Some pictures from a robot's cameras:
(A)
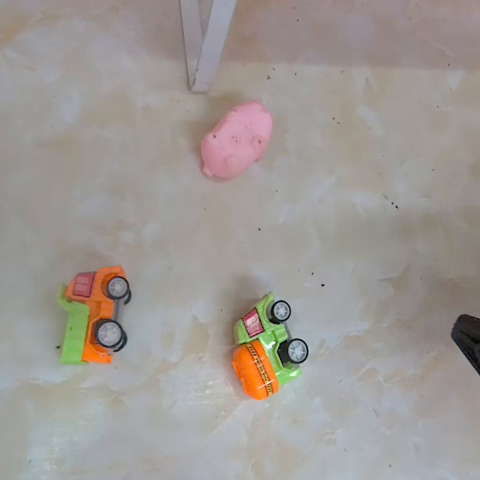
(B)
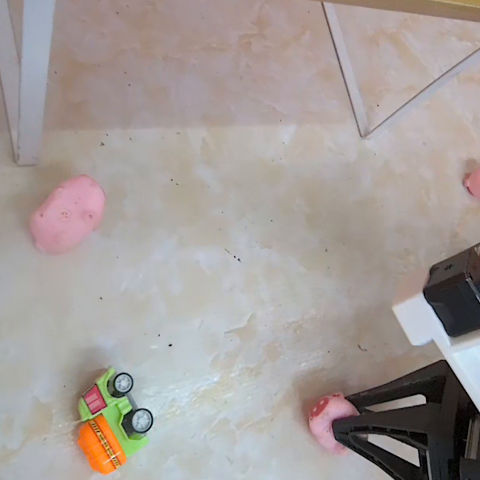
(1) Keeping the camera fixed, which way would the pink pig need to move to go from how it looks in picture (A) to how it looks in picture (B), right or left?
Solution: Left
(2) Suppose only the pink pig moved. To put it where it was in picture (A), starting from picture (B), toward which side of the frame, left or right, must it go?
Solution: Right
